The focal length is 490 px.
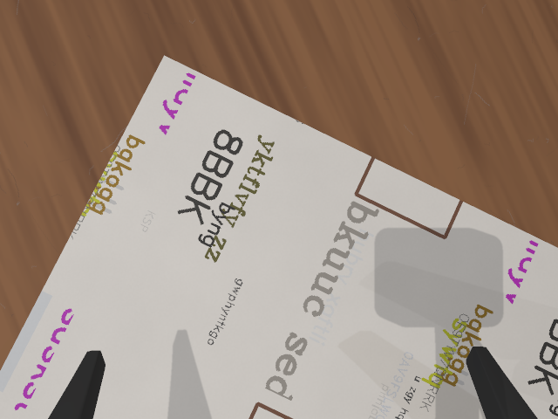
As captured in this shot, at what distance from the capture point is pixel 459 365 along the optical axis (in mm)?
194

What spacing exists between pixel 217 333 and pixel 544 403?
0.130 m

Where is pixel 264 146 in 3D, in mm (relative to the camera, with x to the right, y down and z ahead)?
(-6, -25, 195)

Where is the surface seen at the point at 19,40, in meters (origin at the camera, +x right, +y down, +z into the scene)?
(-0.102, -0.066, 0.191)

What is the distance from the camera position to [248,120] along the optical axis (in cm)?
19.5

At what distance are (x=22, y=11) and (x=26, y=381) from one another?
0.468ft

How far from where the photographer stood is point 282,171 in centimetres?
19.4

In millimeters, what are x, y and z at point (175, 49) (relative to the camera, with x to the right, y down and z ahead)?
(-41, -64, 195)

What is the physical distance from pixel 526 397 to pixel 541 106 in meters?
0.116

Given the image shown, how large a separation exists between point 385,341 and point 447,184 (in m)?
0.067

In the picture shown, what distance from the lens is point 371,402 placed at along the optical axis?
190 mm

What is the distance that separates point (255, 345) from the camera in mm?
189

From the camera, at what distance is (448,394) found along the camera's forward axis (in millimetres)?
193

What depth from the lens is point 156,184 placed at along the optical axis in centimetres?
19.1

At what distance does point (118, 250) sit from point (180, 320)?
3.6cm

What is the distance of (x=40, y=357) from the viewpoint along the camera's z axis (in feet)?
0.600

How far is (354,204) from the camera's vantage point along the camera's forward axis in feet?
0.641
